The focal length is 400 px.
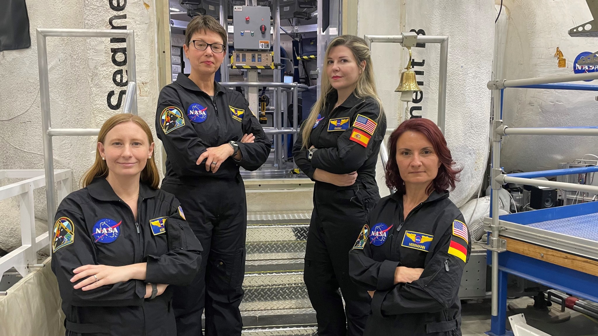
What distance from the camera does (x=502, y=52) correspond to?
4.34 m

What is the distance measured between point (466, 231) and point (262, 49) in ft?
14.9

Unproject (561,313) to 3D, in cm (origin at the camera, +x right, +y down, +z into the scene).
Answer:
(205, 114, 309)

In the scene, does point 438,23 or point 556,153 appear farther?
point 556,153

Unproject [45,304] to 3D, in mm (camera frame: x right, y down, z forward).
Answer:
(-1197, 645, 1874)

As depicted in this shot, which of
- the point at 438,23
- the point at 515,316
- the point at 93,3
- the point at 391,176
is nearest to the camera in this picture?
the point at 391,176

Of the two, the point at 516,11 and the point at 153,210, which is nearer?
the point at 153,210

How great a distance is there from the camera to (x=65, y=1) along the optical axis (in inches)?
121

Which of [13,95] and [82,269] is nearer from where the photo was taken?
[82,269]

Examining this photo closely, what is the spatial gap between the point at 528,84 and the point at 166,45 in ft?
8.63

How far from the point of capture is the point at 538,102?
4.09 meters

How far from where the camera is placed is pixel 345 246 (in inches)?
67.7

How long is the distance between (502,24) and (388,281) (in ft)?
13.2

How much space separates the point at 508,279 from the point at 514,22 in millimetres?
2779

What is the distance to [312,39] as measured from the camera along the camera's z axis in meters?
8.11

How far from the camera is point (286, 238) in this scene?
3.04 m

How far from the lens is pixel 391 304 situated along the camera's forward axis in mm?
1256

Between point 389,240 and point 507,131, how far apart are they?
4.53 feet

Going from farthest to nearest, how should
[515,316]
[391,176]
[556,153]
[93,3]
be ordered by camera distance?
1. [556,153]
2. [93,3]
3. [515,316]
4. [391,176]

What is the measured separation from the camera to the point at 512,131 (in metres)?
2.29

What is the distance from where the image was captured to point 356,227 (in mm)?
1715

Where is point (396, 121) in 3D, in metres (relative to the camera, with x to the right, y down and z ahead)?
(0.88, -0.42, 3.59)

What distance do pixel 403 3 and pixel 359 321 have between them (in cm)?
278
